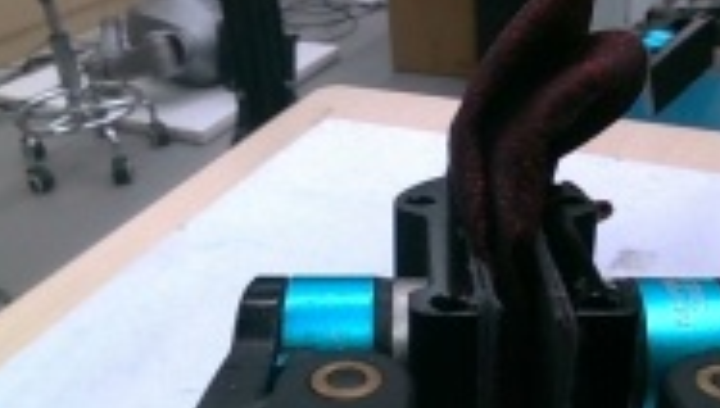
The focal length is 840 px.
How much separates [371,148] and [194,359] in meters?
0.266

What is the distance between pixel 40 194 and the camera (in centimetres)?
214.0

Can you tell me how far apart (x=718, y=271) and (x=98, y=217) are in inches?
68.11

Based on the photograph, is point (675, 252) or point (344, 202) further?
point (344, 202)

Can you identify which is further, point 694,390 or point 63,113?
point 63,113

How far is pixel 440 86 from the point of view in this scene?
2509 millimetres

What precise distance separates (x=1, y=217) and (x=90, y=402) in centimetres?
177.0

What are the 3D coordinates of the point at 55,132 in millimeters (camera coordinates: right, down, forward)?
(-791, -185, 2228)

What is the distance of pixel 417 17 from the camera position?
8.256ft

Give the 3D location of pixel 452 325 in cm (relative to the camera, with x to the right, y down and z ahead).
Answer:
(0.9, 1.2, 8.2)

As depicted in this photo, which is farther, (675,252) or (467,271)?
(675,252)

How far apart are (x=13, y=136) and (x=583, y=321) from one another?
2.614 m

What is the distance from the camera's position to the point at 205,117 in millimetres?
2331

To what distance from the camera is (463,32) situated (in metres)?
2.457

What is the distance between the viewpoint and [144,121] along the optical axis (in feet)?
7.623

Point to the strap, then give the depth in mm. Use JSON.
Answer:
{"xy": [540, 159], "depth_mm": 94}

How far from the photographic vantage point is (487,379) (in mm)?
84

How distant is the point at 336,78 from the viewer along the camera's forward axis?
2.664 meters
